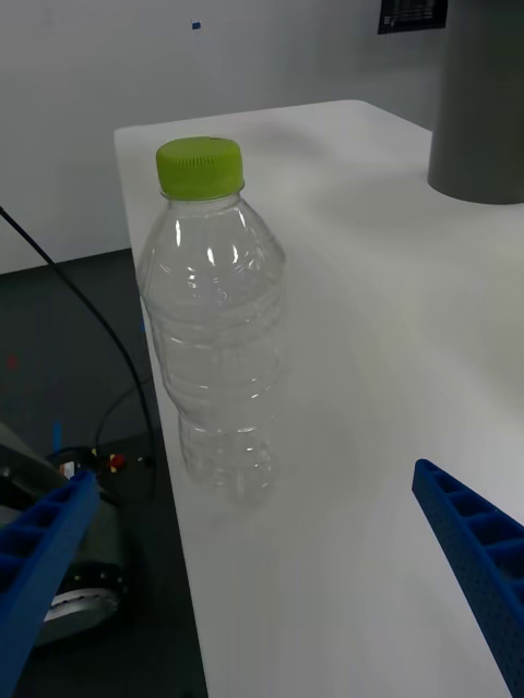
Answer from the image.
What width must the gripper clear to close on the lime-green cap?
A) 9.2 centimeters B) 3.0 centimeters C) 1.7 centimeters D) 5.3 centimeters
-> B)
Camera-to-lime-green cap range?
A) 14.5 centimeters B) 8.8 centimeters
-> A)
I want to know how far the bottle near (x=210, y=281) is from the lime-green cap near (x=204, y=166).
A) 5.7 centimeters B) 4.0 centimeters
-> B)
